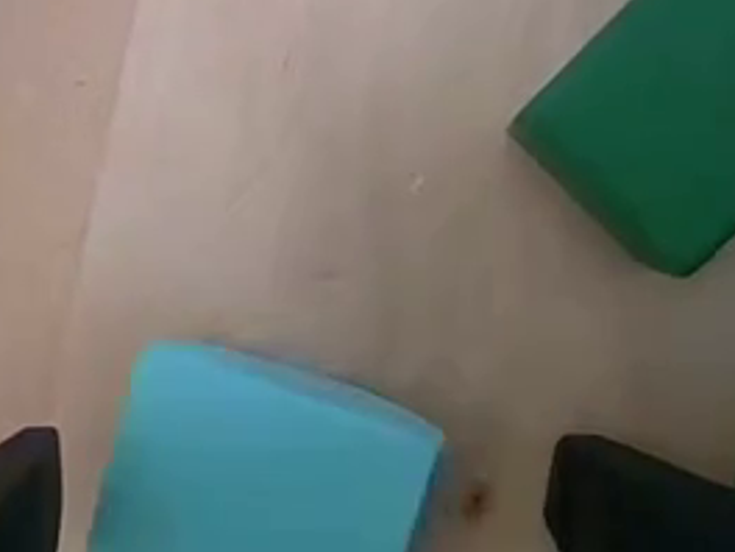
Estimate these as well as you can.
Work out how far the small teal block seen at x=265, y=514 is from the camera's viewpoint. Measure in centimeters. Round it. 9
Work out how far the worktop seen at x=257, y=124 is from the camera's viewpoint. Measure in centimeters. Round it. 11
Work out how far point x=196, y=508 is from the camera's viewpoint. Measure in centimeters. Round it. 10
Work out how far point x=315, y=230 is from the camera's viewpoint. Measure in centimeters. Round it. 11
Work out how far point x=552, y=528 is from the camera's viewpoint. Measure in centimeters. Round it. 11
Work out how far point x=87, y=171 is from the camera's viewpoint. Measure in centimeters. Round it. 11
